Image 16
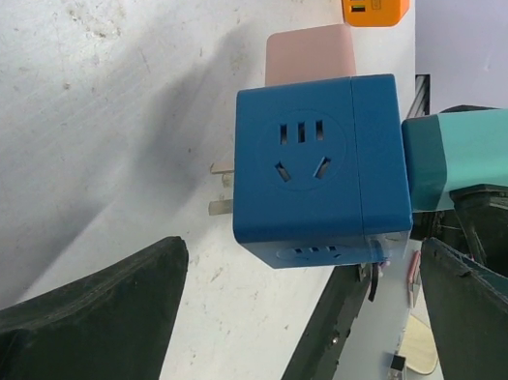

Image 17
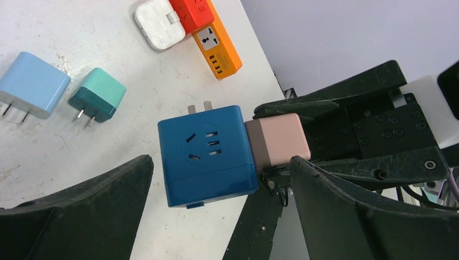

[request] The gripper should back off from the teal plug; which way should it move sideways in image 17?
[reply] right
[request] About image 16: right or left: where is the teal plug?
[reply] right
